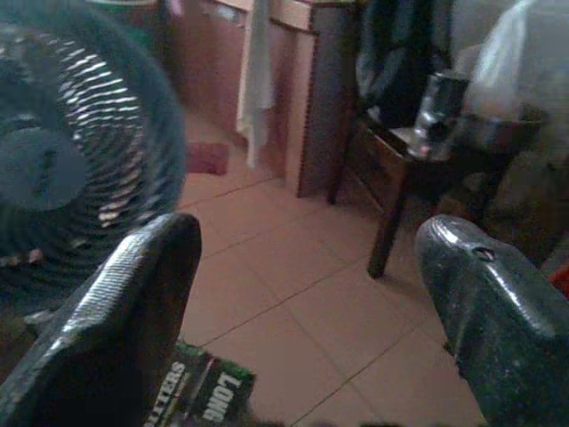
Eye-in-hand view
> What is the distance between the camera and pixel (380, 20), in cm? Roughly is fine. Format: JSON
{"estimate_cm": 93}
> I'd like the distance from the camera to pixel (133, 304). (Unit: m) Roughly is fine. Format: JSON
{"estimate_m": 0.06}
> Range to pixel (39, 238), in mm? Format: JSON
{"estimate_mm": 267}
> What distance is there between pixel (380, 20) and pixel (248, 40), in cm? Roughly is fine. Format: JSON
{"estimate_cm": 43}
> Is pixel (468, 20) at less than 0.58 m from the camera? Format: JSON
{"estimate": false}
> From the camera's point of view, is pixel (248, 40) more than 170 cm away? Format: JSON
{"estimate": false}
